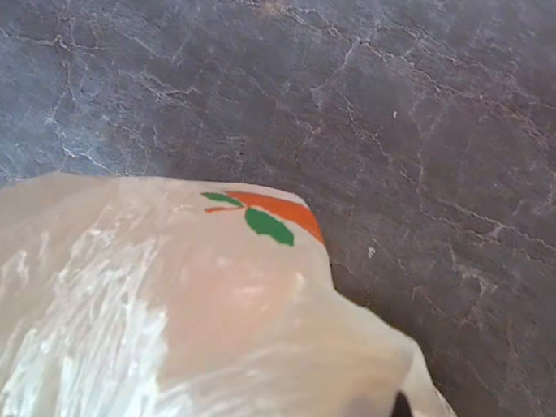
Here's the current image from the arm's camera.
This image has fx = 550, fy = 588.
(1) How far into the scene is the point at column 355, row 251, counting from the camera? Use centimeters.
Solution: 33.3 cm
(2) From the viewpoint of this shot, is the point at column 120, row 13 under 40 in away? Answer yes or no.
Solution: yes
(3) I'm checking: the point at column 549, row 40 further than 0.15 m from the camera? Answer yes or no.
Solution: yes
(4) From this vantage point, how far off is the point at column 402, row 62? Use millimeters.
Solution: 330 mm
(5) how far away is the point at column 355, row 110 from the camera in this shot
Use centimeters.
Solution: 33.7 cm
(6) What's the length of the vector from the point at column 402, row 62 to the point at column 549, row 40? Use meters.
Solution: 0.092 m
